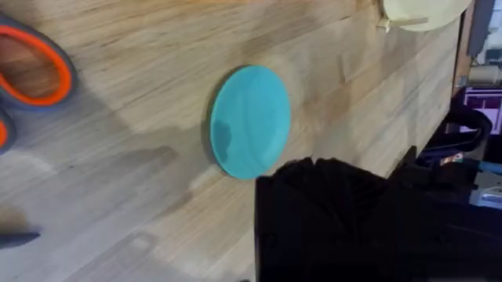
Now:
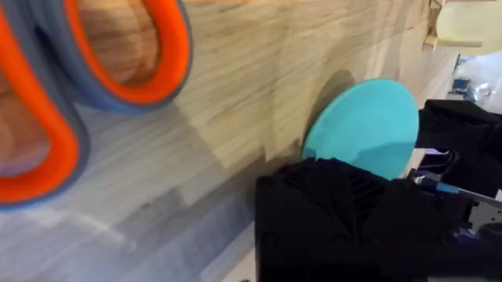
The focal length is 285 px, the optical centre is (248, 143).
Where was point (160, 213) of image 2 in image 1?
[83, 172]
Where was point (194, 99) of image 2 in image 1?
[95, 101]
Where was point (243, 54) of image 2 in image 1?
[131, 68]
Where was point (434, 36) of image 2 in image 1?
[386, 18]
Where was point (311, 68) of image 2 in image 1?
[208, 69]
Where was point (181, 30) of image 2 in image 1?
[62, 63]
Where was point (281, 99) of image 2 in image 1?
[180, 94]
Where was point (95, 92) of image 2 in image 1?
[12, 101]
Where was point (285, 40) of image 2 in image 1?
[172, 53]
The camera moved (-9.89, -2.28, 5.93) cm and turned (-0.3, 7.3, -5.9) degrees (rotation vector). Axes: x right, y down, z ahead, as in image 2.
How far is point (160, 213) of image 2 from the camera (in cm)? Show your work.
Match in image 1: (83, 172)
Lens distortion: small
With the camera's turn undone = (83, 172) rotated by (0.3, -7.3, 5.9) degrees = (28, 152)
Parallax in x = 28 − 160 = -132 px
Pixels from centre = 28 − 248 = -220 px
Depth = (focal length × move right − pixels from centre × move ahead) ÷ parallax = (285 × (-9.89) − (-220) × 5.93) ÷ (-132) = (-2818.65 − (-1304.6)) ÷ (-132) = -1514.05 ÷ (-132) = 11.5 cm
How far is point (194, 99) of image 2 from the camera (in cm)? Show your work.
Match in image 1: (95, 101)
Lens distortion: small
With the camera's turn undone = (95, 101) rotated by (0.3, -7.3, 5.9) degrees = (50, 77)
Parallax in x = 50 − 194 = -144 px
Pixels from centre = 50 − 248 = -198 px
Depth = (focal length × move right − pixels from centre × move ahead) ÷ parallax = (285 × (-9.89) − (-198) × 5.93) ÷ (-144) = (-2818.65 − (-1174.14)) ÷ (-144) = -1644.51 ÷ (-144) = 11.4 cm
